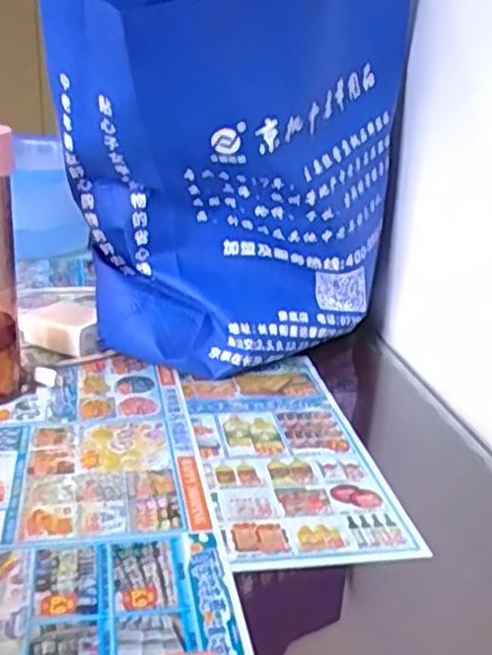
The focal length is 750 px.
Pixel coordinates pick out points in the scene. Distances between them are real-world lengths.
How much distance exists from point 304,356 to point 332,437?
150 millimetres

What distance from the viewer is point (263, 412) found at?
1.857ft

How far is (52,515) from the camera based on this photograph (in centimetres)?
42.7

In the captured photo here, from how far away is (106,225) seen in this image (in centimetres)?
63.3

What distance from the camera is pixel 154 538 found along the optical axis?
1.348 feet

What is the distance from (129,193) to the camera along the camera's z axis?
0.61 metres

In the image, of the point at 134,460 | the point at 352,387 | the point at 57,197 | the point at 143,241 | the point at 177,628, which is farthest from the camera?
the point at 57,197

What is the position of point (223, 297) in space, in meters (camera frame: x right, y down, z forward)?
(-0.020, -0.026, 0.660)

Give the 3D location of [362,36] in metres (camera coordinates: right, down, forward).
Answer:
(0.092, -0.228, 0.611)

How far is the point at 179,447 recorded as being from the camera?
1.669 ft

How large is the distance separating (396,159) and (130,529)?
0.45 meters

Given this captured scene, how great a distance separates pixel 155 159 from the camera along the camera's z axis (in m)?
0.59

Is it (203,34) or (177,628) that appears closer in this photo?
(177,628)

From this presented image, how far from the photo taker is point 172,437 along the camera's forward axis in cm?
52.2

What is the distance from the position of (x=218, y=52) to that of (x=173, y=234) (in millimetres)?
158

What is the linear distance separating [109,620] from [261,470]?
16.4cm

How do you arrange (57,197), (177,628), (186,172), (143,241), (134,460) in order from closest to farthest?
(177,628), (134,460), (186,172), (143,241), (57,197)

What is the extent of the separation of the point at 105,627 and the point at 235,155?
337mm

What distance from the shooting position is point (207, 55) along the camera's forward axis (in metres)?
0.54

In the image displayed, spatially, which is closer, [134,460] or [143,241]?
[134,460]

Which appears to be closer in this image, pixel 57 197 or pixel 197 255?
pixel 197 255

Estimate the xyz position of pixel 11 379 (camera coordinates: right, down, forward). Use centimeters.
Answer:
(-17.8, 4.0, 57.0)

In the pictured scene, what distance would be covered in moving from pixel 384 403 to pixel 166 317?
0.28m
